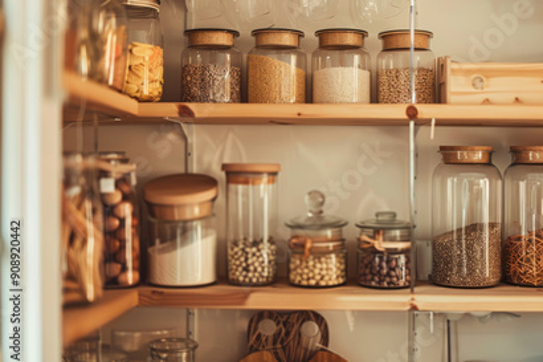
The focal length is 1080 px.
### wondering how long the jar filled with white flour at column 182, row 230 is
18.2 centimetres

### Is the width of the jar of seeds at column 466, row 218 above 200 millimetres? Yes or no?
No

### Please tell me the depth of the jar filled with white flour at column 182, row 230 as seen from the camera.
177.3 centimetres

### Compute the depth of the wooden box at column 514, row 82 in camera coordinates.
177.6 centimetres

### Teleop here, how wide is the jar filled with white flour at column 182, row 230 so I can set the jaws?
10.6 centimetres

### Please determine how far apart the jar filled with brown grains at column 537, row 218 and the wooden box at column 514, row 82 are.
23.2 centimetres

